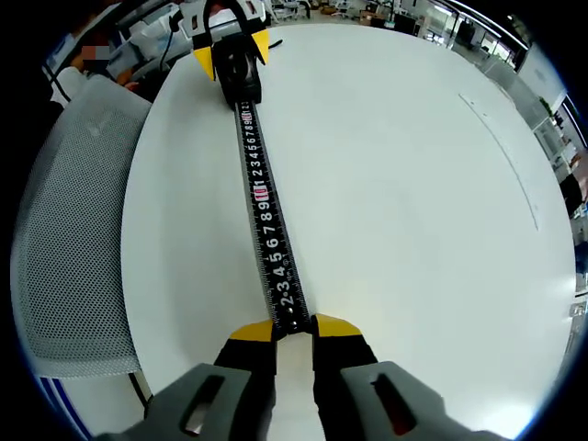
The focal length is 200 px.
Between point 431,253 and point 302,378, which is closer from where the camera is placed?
point 302,378

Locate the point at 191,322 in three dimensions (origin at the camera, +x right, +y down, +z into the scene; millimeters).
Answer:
(-86, 78, 127)

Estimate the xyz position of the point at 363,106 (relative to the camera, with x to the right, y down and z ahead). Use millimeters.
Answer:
(78, -142, 187)

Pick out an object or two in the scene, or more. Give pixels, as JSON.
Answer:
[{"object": "grey mesh chair", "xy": [74, 231]}, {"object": "case", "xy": [237, 63]}]

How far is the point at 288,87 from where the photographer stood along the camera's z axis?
20.3 cm

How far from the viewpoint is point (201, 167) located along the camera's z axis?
0.17 m

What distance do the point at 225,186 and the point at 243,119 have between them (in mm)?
75

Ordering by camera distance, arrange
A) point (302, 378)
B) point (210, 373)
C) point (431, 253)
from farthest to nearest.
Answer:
point (431, 253) → point (302, 378) → point (210, 373)

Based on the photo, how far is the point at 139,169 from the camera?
0.597 feet

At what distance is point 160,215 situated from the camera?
0.16 meters

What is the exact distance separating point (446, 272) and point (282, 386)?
16.2cm

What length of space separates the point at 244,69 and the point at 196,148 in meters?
0.10

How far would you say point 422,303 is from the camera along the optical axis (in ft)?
0.40

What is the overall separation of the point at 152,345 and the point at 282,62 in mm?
411

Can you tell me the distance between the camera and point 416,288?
126 mm

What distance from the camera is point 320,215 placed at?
0.487 feet

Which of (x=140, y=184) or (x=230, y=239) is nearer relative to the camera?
(x=230, y=239)

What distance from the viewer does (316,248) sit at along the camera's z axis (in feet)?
0.46
